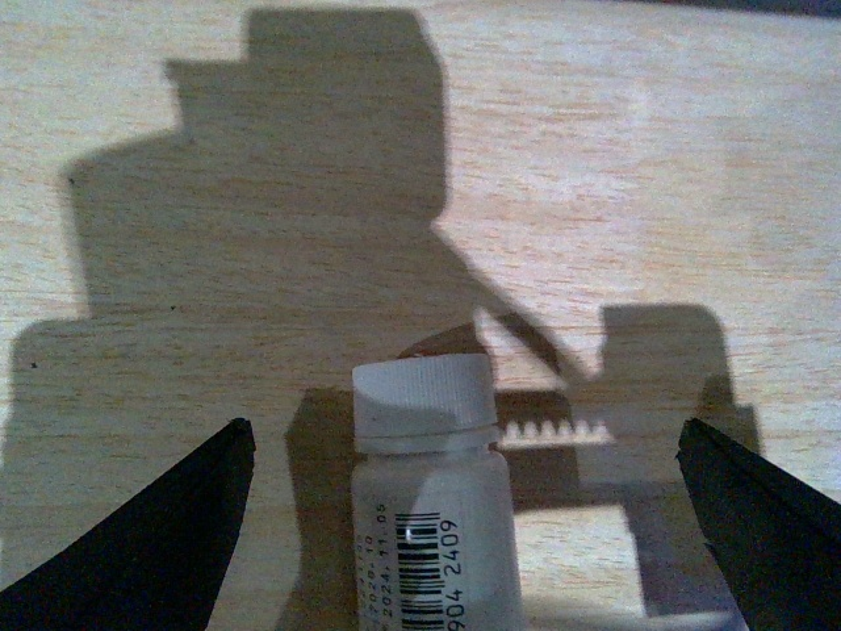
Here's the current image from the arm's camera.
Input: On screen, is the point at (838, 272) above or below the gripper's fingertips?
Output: above
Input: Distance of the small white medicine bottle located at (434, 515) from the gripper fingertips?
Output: 0.8 in
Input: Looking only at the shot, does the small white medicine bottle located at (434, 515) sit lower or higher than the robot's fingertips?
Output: lower
